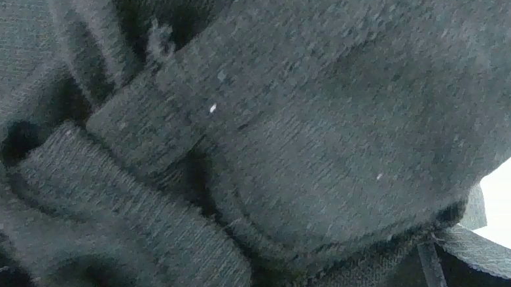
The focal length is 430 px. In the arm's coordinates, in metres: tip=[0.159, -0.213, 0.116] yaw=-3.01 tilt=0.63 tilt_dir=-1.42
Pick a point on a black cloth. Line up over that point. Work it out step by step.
Black cloth: pixel (211, 82)
Going straight down, the gripper lands at: (251, 184)
Error right in the image ≈ -0.005 m
Error up in the image ≈ 0.047 m
Image right, in the arm's axes = (cos(yaw), sin(yaw)) = (cos(-3.01), sin(-3.01)) = (-0.991, -0.131)
Image up, in the arm's axes = (-sin(yaw), cos(yaw)) = (0.131, -0.991)
Move = error right × image right + error up × image up = -0.005 × (-0.991, -0.131) + 0.047 × (0.131, -0.991) = (0.011, -0.046) m
Goal = tip + move = (0.159, -0.213) + (0.011, -0.046) = (0.170, -0.259) m
Distance to move = √(0.011² + (-0.046)²) = 0.047 m
Lined up already (within 0.02 m)? 0.047 ≥ 0.02, so no
